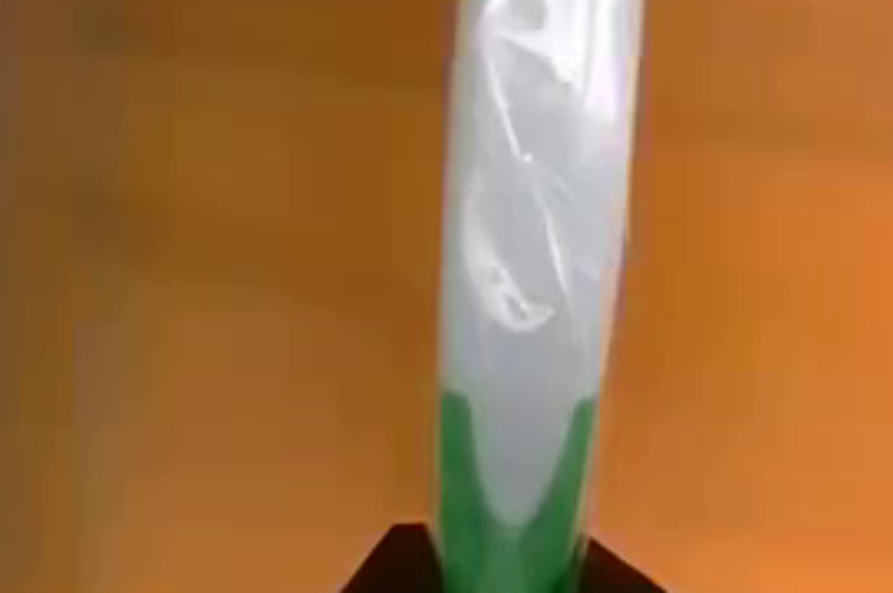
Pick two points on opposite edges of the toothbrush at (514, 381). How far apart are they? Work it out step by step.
Real size ≈ 1.3 cm
Edge pixels: (444, 376), (598, 388)
Size in pixels = √((598 − 444)² + (388 − 376)²) = 154 px
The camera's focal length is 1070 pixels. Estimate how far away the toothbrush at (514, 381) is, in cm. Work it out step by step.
Distance from the camera = focal length × real size ÷ size in pixels = 1070 × 1.3 ÷ 154 = 9.0 cm
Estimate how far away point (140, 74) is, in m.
0.100
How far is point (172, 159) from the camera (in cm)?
10.3
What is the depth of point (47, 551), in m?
0.123
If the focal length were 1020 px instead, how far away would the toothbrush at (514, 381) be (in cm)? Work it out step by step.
Distance from the camera = focal length × real size ÷ size in pixels = 1020 × 1.3 ÷ 154 = 8.6 cm
